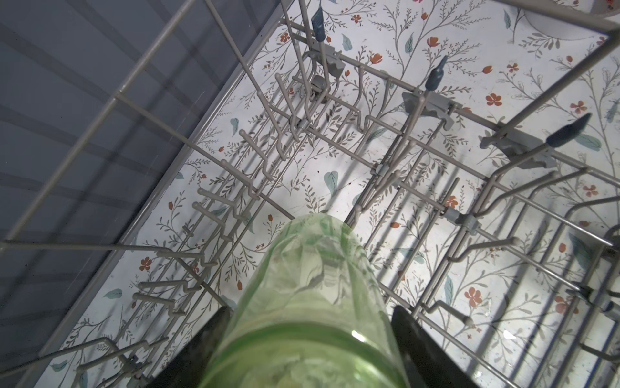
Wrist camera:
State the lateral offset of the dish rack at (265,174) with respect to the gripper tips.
Left by 5.5 centimetres
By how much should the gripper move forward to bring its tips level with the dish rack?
Around 20.4 centimetres
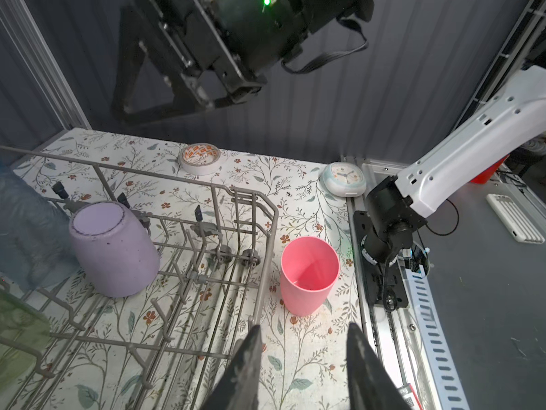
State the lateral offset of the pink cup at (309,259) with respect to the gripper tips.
Right by 1.2 centimetres
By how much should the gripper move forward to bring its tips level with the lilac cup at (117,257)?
Around 14.9 centimetres
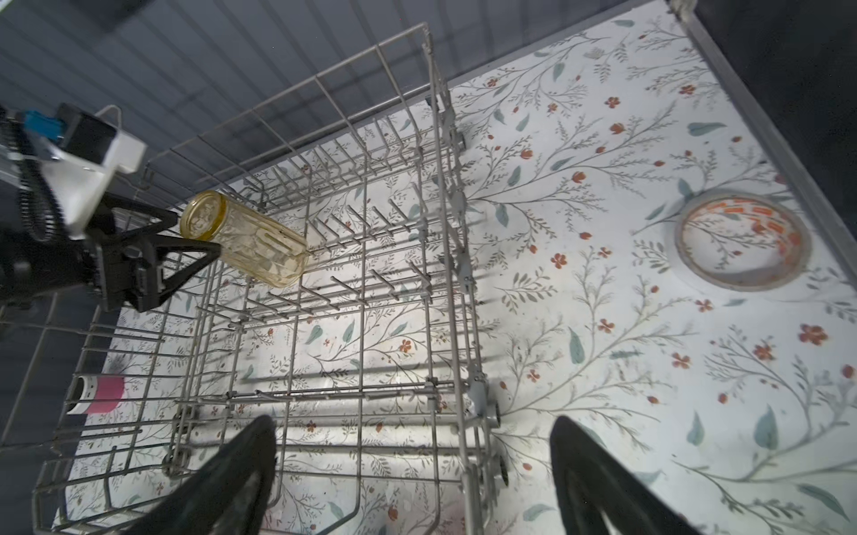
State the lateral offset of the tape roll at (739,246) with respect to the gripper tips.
Right by 31.4 centimetres
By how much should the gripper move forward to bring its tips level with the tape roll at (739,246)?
Around 19.5 centimetres
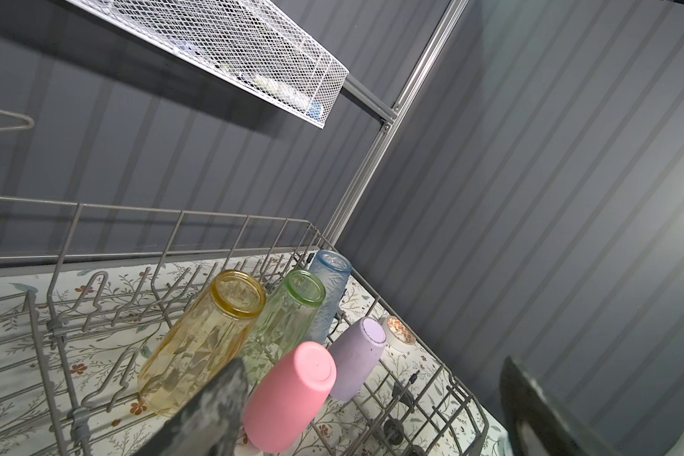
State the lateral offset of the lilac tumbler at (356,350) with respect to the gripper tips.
Left by 2.1 centimetres
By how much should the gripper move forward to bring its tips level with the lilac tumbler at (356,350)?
Around 24.4 centimetres
